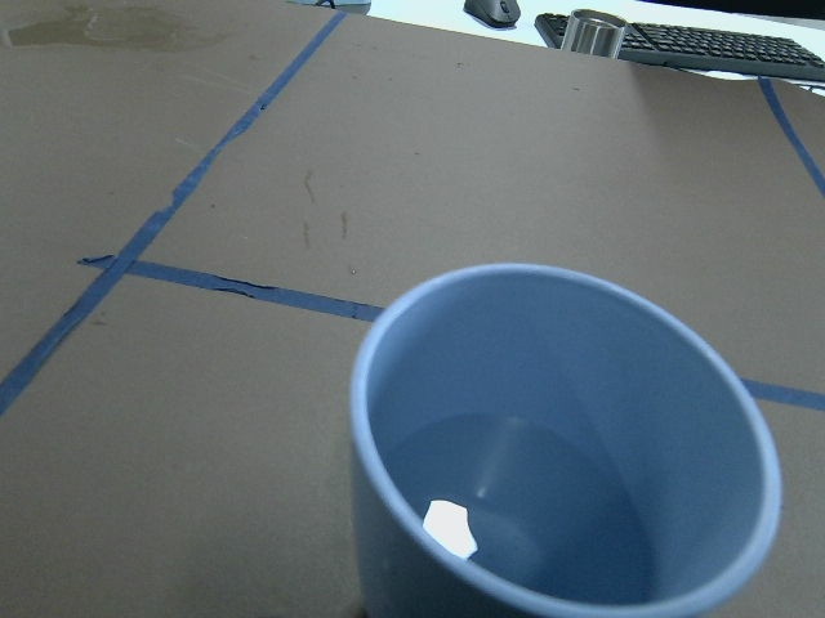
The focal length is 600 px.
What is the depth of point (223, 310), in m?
0.267
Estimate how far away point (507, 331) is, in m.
0.150
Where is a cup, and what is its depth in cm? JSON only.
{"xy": [494, 437], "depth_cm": 17.8}
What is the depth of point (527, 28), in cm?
92.0
